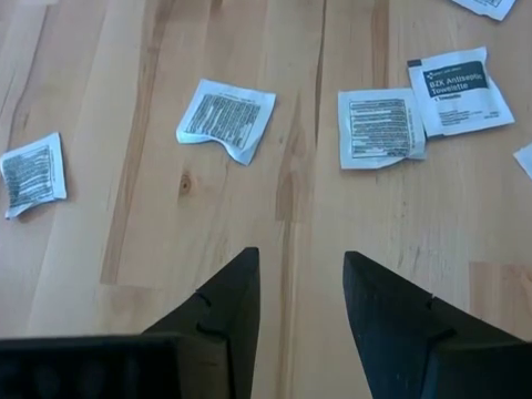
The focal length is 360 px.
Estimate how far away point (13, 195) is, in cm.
25.1
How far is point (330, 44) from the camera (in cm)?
24.5
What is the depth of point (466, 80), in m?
0.222
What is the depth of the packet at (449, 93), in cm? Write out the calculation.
Actual size ≈ 4.7 cm
Edges: (417, 101), (495, 84)
Apparent size = √((495 − 417)² + (101 − 84)²) = 80 px
Distance from the camera = focal length × actual size ÷ apparent size = 360 × 4.7 ÷ 80 = 21.1 cm
